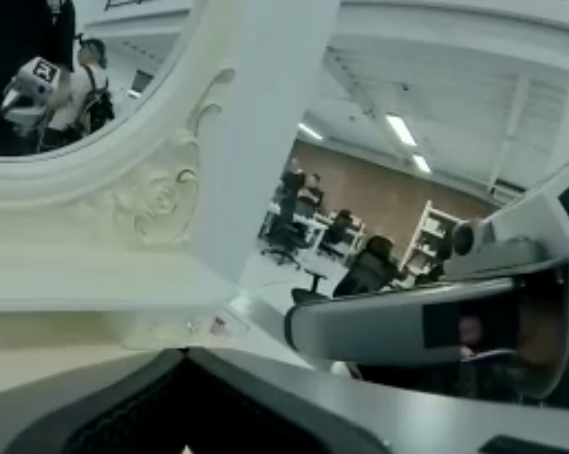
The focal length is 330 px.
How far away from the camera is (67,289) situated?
30.3 cm

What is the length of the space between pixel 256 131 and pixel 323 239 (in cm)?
476.5

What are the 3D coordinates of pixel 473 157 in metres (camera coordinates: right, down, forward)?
(2.510, -0.847, 4.362)

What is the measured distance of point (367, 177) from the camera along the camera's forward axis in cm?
506.9

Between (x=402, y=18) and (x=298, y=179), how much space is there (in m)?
2.938

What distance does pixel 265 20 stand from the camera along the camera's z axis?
1.724 feet

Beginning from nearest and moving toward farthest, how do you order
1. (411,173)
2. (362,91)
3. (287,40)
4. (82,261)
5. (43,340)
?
(43,340)
(82,261)
(287,40)
(362,91)
(411,173)

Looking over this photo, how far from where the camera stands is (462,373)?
0.163 meters

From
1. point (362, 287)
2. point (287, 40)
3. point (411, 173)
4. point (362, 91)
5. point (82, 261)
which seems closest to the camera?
point (82, 261)

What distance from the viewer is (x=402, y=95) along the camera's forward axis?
3909mm

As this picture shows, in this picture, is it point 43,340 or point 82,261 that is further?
point 82,261

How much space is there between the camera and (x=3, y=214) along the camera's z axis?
284 millimetres

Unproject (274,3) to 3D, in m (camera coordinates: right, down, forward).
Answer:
(0.004, -0.393, 0.527)

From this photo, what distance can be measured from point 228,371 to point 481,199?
212.60 inches

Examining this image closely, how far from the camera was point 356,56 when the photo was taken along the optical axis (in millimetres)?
3274

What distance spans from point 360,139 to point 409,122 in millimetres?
678

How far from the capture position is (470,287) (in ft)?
0.503

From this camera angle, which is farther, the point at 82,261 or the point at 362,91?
the point at 362,91

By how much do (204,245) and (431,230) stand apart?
4638 millimetres

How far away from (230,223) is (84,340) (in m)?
0.383

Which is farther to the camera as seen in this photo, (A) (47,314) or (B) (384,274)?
(B) (384,274)

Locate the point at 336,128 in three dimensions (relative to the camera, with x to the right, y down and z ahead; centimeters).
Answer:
(72.9, -129.8, 451.0)

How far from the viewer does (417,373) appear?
163 millimetres
